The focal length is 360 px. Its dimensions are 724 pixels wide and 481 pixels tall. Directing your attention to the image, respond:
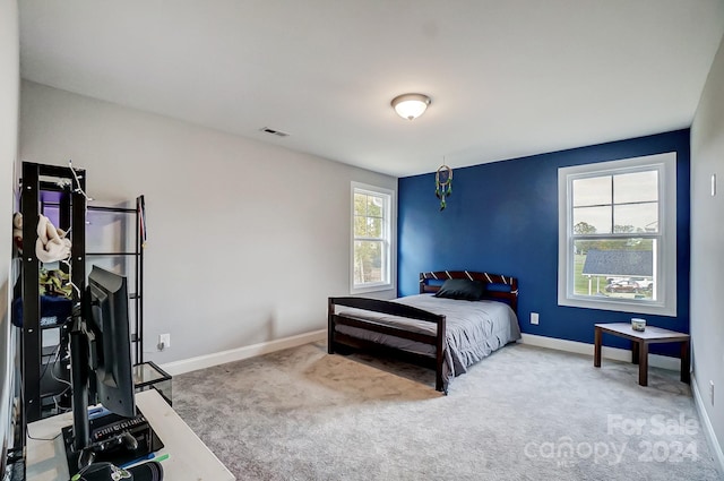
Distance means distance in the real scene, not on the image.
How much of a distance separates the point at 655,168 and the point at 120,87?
4989 mm

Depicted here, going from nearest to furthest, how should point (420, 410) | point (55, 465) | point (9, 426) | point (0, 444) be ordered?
point (55, 465) < point (0, 444) < point (9, 426) < point (420, 410)

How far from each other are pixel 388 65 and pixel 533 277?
133 inches

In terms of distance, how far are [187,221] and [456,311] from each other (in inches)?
116

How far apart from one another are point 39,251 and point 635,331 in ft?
14.6

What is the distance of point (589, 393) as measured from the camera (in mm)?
3043

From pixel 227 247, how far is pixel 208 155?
95 cm

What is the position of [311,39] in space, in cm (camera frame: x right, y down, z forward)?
(-29, -117, 211)

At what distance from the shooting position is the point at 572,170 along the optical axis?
14.1 ft

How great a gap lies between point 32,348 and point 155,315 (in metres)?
1.77

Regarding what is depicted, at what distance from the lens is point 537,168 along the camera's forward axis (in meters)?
4.57

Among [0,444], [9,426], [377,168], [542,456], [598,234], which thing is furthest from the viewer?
[377,168]

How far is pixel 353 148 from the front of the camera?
4383mm

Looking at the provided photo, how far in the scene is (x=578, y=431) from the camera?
2412 millimetres

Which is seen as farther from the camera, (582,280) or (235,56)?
(582,280)

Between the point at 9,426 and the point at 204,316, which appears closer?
the point at 9,426

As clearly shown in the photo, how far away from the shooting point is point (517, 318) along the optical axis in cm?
467

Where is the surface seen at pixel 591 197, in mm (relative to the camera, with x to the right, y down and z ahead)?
(2673, -502, 4242)

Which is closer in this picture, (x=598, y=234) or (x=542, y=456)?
(x=542, y=456)

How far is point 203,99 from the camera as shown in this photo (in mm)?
2945

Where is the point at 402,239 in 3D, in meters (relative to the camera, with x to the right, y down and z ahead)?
(0.67, -0.02, 6.04)

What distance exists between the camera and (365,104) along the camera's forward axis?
10.00ft

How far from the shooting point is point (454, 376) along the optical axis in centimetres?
325
